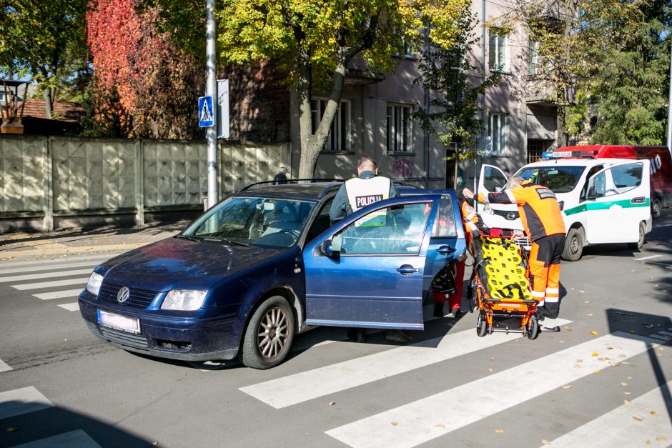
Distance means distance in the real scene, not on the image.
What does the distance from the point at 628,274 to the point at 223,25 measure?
11496 mm

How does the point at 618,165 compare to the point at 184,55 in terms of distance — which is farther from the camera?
the point at 184,55

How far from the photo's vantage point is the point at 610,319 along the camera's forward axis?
25.8ft

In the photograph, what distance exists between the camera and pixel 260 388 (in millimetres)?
5191

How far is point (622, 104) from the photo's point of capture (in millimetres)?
32250

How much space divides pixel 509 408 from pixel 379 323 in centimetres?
149

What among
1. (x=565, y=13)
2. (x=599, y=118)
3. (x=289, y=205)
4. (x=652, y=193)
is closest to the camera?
(x=289, y=205)

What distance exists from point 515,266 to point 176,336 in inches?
148

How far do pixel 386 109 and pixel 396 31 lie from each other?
5835mm

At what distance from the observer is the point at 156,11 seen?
23406 millimetres

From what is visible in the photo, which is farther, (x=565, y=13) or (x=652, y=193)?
(x=565, y=13)

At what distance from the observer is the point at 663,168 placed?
23688 millimetres

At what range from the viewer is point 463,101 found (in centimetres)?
2223

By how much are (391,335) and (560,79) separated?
2373cm

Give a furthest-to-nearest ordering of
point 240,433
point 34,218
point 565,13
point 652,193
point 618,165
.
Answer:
point 565,13
point 652,193
point 34,218
point 618,165
point 240,433

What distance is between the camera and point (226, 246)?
20.3 feet

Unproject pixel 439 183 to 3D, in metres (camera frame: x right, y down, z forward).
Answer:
(4.35, -1.72, 26.72)

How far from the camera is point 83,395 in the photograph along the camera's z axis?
495cm

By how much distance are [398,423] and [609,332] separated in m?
3.84

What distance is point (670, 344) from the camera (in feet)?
22.4

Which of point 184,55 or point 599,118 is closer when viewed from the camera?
point 184,55

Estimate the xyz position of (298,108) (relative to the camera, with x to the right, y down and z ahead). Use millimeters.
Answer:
(-1291, -3983, 21797)

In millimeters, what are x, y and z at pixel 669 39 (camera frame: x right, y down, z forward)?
(16723, -9249, 31781)
